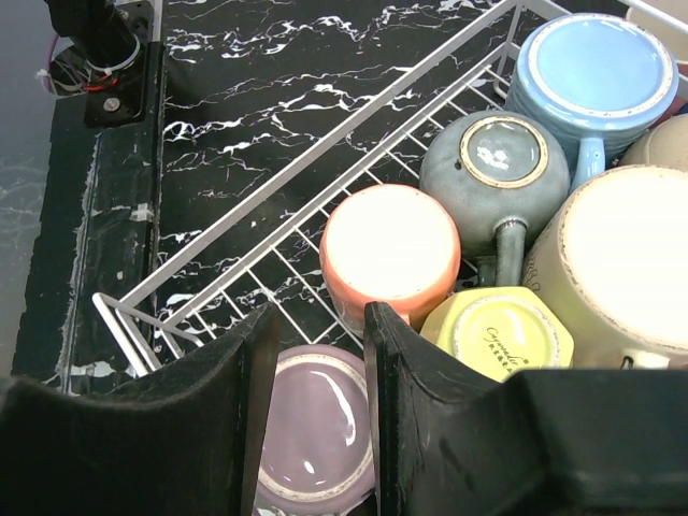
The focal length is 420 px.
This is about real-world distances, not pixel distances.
**Question:** I'd like to know the distance between the point at (670, 359) and the point at (132, 400). A rough figure will do. Answer in a sentence.
**Answer:** Going straight from the point at (670, 359) to the point at (132, 400) covers 22 centimeters.

**Question:** Determine whether the point at (660, 313) is positioned at a distance of less than 40 centimeters from the camera.
**Answer:** Yes.

**Question:** Compared with the point at (503, 170), is the point at (670, 359) farther from the camera?
**Answer:** No.

